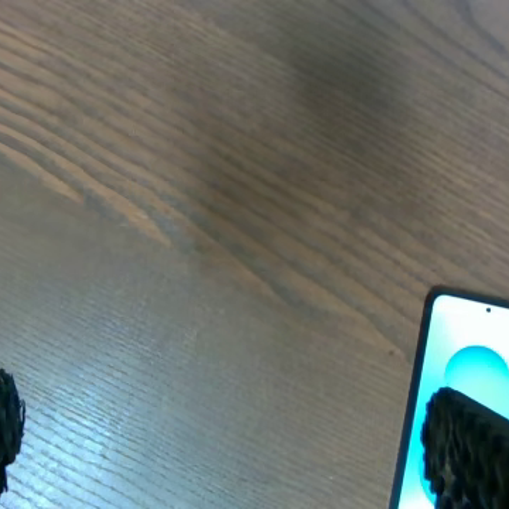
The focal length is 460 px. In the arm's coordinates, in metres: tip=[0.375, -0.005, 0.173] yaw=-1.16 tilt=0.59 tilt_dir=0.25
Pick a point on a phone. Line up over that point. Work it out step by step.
Phone: pixel (481, 331)
Going straight down, the gripper lands at: (187, 349)
Gap right in the picture ≈ 0.182 m
Gap up in the picture ≈ 0.012 m
Picture right, in the arm's axes = (cos(yaw), sin(yaw)) = (cos(-1.16), sin(-1.16)) = (0.399, -0.917)
Picture up, in the arm's axes = (-sin(yaw), cos(yaw)) = (0.917, 0.399)
Move = gap right * picture right + gap up * picture up = 0.182 * (0.399, -0.917) + 0.012 * (0.917, 0.399) = (0.084, -0.162) m
Goal = tip + move = (0.375, -0.005) + (0.084, -0.162) = (0.459, -0.167) m
Length of the move = sqrt(0.084^2 + (-0.162)^2) = 0.182 m
Already lined up (within 0.02 m)? 0.182 >= 0.02, so no
